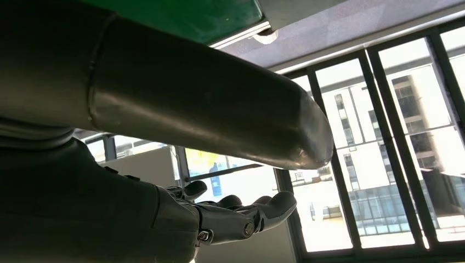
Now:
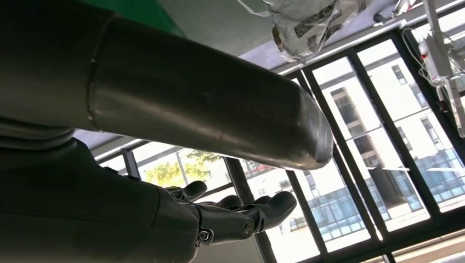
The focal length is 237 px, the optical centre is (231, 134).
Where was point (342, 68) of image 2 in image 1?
[415, 52]
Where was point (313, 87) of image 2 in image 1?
[376, 72]
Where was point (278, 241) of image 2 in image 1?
[309, 226]
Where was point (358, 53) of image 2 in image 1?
[441, 35]
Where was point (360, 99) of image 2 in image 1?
[432, 90]
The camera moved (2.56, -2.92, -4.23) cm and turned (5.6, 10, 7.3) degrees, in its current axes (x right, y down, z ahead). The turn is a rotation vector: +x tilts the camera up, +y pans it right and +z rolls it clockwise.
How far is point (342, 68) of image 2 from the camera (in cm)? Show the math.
Match in image 1: (415, 52)
Lens distortion: small
Without the rotation = (415, 52) rotated by (-5.6, -10, -7.3) degrees = (343, 67)
Parallax in x = 343 - 342 = 1 px, too small to triangulate
Depth ≈ 367.2 cm
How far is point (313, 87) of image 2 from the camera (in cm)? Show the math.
Match in image 1: (376, 72)
Lens distortion: small
Without the rotation = (376, 72) rotated by (-5.6, -10, -7.3) degrees = (315, 87)
Parallax in x = 315 - 313 = 2 px, too small to triangulate
Depth ≈ 362.5 cm
